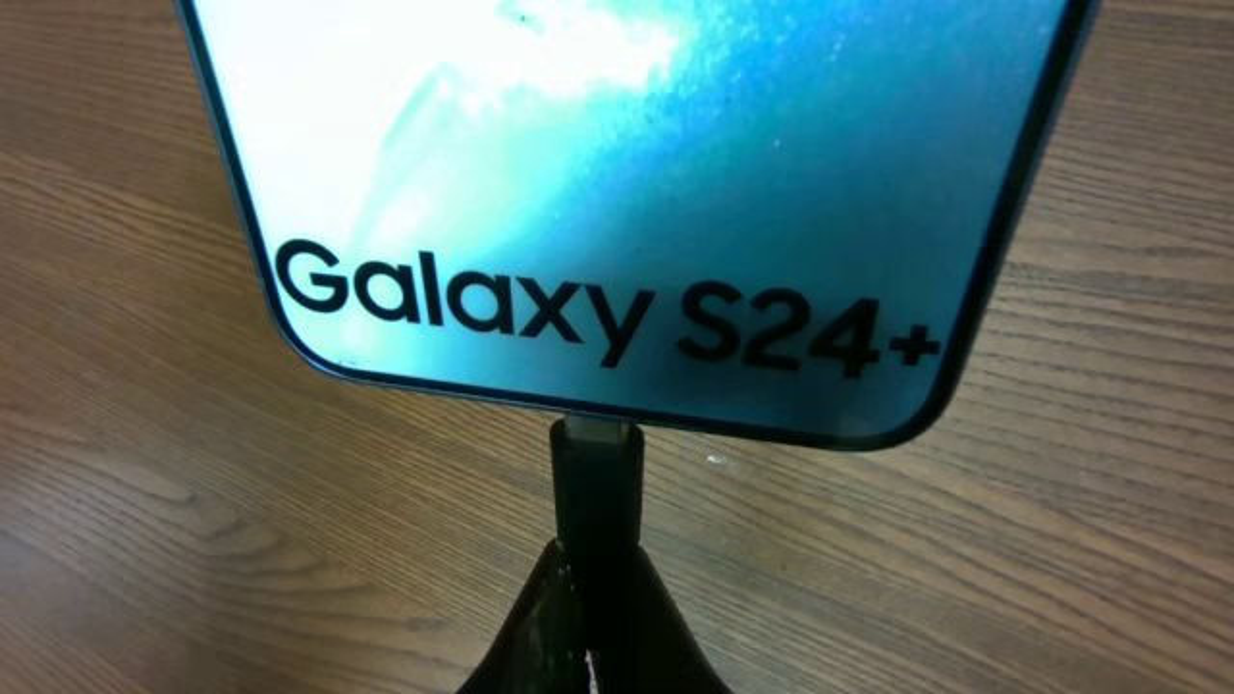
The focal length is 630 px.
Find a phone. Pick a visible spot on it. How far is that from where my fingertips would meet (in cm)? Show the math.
Where the fingertips would meet: at (610, 574), depth ≈ 9.5 cm
Phone: at (644, 211), depth ≈ 6.2 cm
Forward = object depth − fingertip depth = 6.2 − 9.5 = -3.3 cm
Right of the fingertips ≈ 0.4 cm
Down from the fingertips ≈ -4.8 cm
Total distance = √(forward² + right² + down²) = √((-3.3)² + 0.4² + (-4.8)²) = 5.8 cm
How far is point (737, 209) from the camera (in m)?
0.060
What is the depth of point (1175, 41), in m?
0.264
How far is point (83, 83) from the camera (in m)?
0.434
